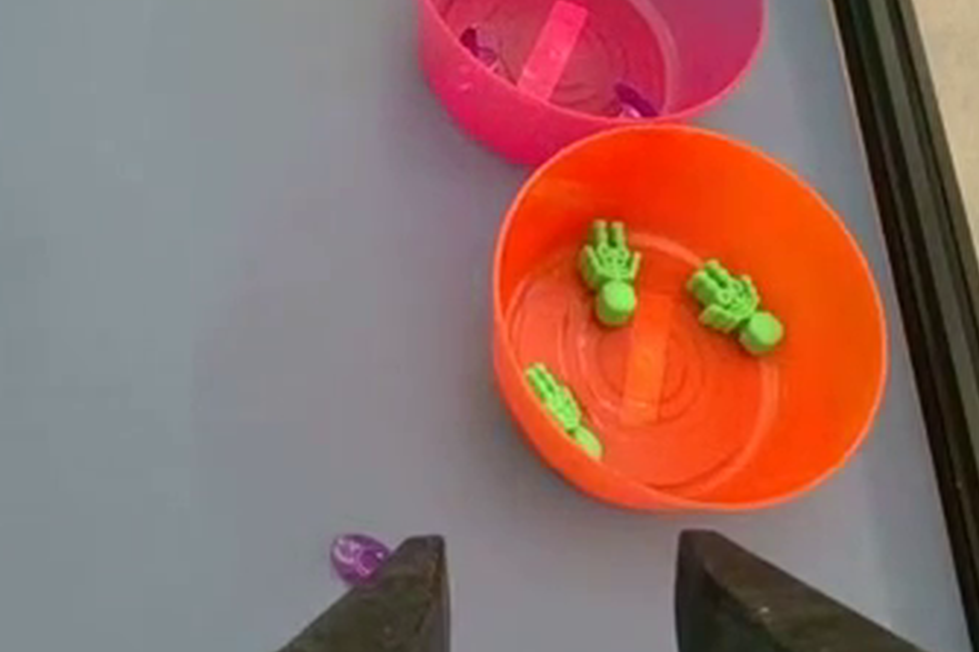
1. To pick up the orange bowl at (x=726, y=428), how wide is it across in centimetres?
roughly 11.4 centimetres
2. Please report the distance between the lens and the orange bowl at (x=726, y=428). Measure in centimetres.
Around 30.3 centimetres.
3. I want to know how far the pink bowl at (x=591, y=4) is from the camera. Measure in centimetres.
Its depth is about 34.8 centimetres.
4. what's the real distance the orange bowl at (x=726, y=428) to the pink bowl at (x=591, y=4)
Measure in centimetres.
~16.6 centimetres
